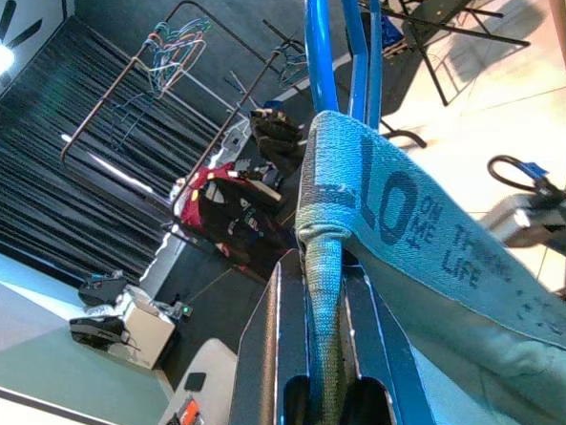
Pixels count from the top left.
* **point column 253, row 331 camera range (cm):** 7.9
* **viewer distance to point column 263, row 332 (cm):** 7.7
* **viewer distance to point column 469, row 317 (cm):** 14.8
* **point column 445, row 236 z-depth (cm):** 13.9
* **dist point column 441, row 202 to point column 358, row 316 (cm):** 7.8
* **farther from camera (point column 358, row 316 vs point column 441, row 202):** point column 441, row 202
